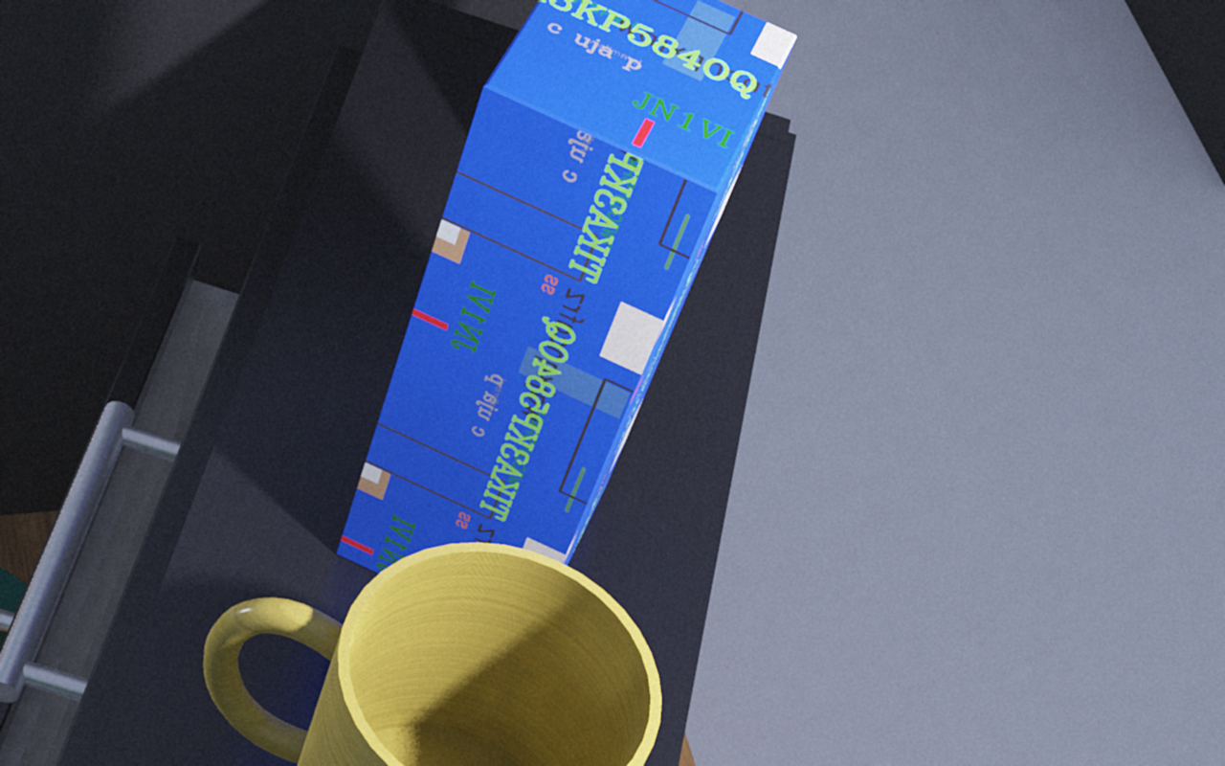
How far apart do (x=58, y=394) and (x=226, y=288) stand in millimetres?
101

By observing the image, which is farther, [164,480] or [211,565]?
[164,480]

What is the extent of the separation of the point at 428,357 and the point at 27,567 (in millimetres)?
598

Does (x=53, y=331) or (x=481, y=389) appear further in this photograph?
(x=53, y=331)

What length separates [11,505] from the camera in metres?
1.330

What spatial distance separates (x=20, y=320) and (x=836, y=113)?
5.760ft

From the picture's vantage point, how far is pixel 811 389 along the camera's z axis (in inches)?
102.01

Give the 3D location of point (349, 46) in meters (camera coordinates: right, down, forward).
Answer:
(-0.115, -0.147, 1.152)

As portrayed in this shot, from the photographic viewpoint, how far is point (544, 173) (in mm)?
717

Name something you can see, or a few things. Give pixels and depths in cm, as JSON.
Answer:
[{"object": "mug", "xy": [456, 668], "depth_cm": 79.2}]

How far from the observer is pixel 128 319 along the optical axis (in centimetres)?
124.7

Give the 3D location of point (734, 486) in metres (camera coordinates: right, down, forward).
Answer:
(0.115, 0.098, 2.479)

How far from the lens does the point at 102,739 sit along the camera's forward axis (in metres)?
0.785

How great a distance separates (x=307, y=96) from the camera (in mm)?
1168

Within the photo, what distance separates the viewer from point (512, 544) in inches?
32.33

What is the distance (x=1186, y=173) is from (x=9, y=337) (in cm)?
198.9

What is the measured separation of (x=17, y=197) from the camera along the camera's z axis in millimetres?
1162

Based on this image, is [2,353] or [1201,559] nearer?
[2,353]
